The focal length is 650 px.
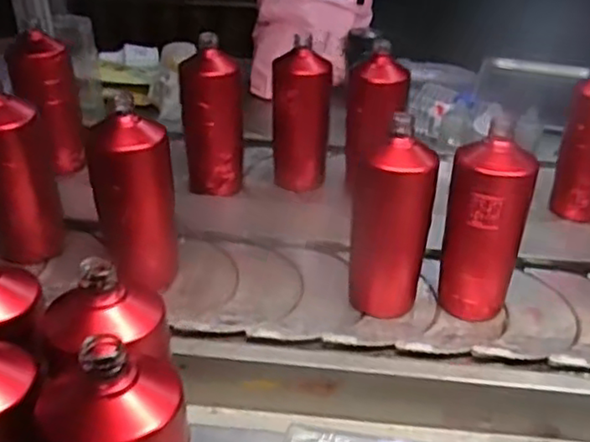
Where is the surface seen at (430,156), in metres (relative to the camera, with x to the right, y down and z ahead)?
(0.134, -0.063, 0.644)

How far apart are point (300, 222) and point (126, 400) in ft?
1.79

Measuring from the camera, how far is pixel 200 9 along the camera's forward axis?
2.30 metres

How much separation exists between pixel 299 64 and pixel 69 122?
38.2 cm

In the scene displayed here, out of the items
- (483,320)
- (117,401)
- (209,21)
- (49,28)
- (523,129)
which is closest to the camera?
(117,401)

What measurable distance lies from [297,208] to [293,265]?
153 millimetres

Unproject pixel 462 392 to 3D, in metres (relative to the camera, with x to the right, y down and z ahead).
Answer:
(0.163, 0.168, 0.624)

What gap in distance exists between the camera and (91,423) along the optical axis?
372 millimetres

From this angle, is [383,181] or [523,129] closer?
[383,181]

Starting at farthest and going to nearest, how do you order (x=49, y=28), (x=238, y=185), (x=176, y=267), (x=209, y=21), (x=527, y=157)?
(x=209, y=21)
(x=49, y=28)
(x=238, y=185)
(x=176, y=267)
(x=527, y=157)

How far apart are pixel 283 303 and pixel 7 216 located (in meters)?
0.34

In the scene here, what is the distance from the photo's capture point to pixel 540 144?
42.64 inches

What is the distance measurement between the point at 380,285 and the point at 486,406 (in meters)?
0.16

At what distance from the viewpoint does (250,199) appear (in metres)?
0.97

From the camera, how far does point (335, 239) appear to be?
0.86 m

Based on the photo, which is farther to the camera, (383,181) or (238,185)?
(238,185)

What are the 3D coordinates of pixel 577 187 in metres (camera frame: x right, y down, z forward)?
(0.388, -0.047, 0.879)

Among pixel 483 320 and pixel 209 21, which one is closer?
pixel 483 320

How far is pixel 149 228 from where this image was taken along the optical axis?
738 millimetres

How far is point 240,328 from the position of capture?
0.69 m

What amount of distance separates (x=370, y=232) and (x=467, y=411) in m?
0.20

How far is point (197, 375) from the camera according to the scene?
644 mm

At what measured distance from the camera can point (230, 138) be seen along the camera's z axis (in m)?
0.92
